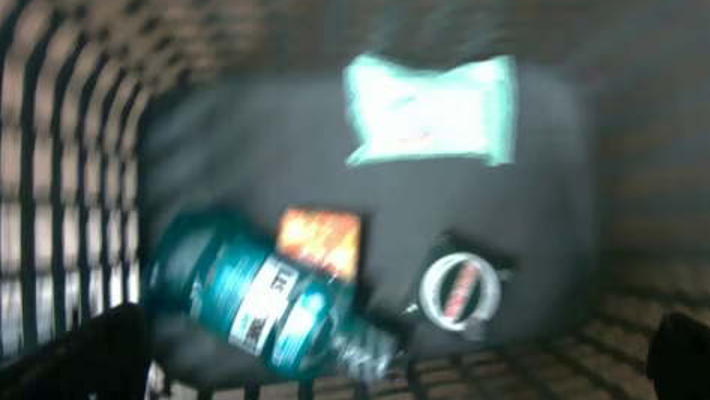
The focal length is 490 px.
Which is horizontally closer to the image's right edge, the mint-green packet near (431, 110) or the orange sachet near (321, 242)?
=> the mint-green packet
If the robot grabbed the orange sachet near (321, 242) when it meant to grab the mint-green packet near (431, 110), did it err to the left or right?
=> left
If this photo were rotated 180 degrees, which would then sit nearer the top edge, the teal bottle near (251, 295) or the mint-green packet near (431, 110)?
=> the teal bottle
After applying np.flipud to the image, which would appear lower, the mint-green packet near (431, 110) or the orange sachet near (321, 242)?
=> the mint-green packet
